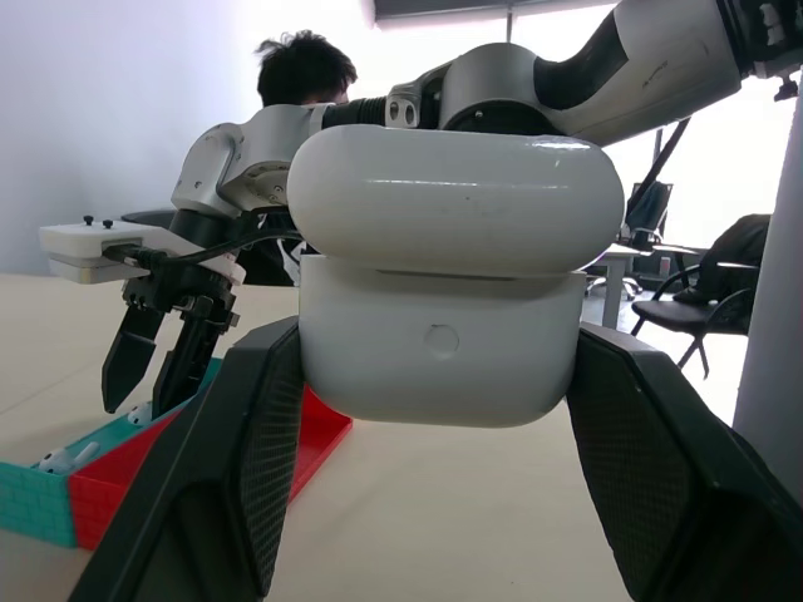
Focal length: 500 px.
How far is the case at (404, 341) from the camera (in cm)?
8.9
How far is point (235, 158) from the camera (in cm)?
33.3
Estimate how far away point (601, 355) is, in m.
0.082
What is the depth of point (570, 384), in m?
0.091
